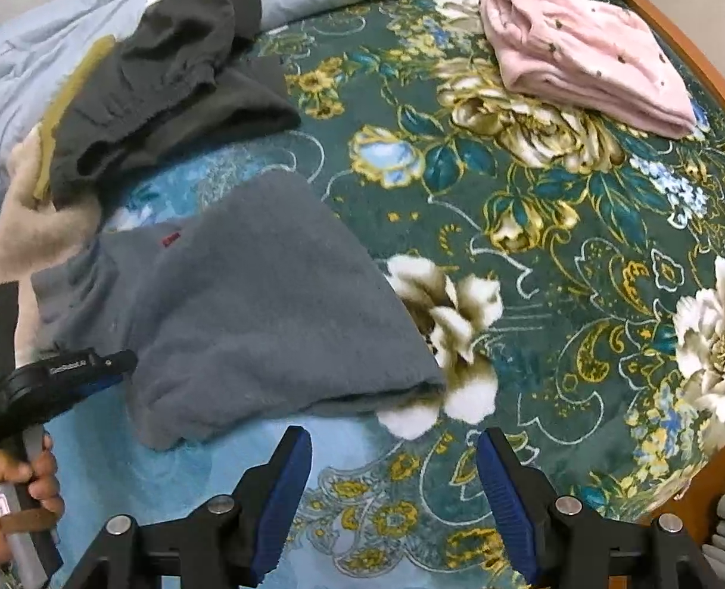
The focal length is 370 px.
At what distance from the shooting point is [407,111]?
0.384 m

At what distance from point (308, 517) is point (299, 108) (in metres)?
0.444

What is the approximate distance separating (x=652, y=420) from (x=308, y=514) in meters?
0.359

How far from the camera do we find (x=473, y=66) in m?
0.391

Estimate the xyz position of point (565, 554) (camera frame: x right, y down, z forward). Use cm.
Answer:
(4.2, 5.4, 5.4)

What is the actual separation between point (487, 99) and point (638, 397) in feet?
1.211

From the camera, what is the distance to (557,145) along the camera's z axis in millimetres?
348

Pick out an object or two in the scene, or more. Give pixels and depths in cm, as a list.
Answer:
- green floral plush blanket (591, 287): 31.1 cm
- folded pink garment (587, 60): 30.2 cm
- bed (562, 251): 32.2 cm

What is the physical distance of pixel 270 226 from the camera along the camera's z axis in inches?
12.37

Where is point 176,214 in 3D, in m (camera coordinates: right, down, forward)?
(-0.215, -0.095, 0.380)

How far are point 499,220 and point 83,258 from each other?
18.93 inches

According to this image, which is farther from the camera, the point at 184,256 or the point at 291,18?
the point at 291,18

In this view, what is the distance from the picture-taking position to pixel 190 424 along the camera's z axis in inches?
12.28

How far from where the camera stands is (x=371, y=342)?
0.994 ft

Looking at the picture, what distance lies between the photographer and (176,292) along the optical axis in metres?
0.332

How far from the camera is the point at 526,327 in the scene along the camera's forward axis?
31.2 cm
